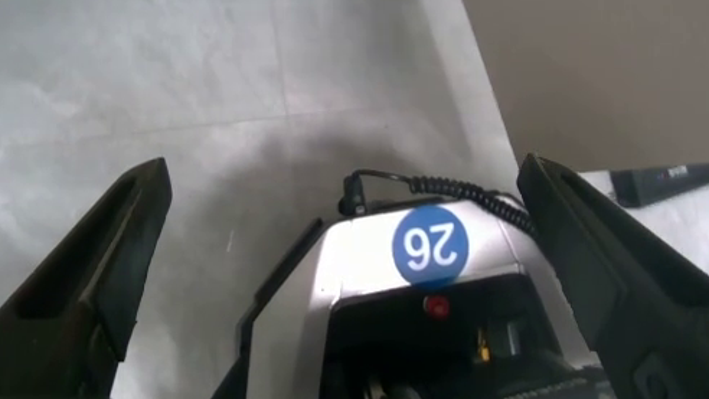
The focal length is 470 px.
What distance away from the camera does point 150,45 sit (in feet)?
2.163

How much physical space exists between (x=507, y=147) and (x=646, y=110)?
0.341 m

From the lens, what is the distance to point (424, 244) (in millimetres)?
551

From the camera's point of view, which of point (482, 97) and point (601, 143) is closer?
point (601, 143)

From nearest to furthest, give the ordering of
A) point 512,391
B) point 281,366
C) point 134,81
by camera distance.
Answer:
point 512,391
point 281,366
point 134,81

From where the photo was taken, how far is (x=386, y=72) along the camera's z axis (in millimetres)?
783

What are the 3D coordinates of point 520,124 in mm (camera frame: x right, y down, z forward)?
(243, -111, 714)

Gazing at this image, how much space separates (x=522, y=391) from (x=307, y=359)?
0.222m

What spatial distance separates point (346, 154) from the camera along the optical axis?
0.770 metres

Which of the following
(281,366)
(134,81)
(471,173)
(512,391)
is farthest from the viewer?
(471,173)

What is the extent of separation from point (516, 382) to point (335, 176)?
42.8 cm

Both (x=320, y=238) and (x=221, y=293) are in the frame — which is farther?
(x=221, y=293)

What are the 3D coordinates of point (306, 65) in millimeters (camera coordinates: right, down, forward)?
(-77, -210, 728)

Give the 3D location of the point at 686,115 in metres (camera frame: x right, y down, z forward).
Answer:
(0.328, -0.083, 0.489)

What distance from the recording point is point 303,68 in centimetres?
72.7

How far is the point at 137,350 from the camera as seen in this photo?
0.681 meters

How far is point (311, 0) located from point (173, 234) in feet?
1.373

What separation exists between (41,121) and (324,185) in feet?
1.421

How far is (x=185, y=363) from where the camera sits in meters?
0.709

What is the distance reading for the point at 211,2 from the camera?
0.677m

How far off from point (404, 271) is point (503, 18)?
0.400m

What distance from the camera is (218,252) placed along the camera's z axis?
71.3 cm

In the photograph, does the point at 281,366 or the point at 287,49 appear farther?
the point at 287,49
